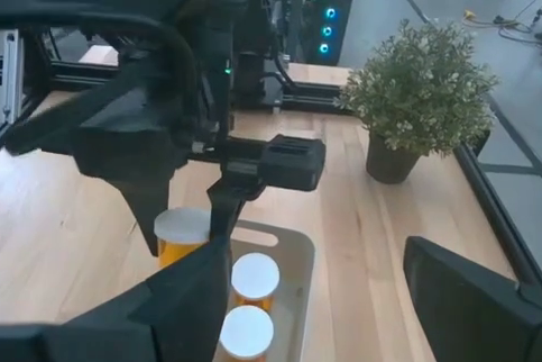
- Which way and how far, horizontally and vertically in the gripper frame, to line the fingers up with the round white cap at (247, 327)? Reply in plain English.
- You'd move 0.040 metres to the left and 0.144 metres down.
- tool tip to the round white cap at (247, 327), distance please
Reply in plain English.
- Estimated at 0.210 metres.
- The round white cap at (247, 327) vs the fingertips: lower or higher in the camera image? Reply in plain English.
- The round white cap at (247, 327) is lower in the camera image.
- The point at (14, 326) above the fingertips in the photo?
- No.
